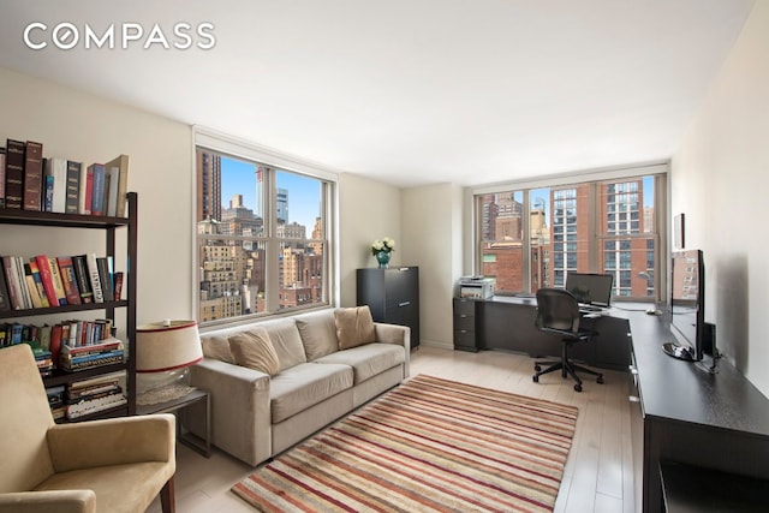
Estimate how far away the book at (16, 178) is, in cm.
168.8
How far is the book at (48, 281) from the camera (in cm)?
178.2
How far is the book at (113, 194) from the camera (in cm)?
201.0
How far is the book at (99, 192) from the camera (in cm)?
198.5
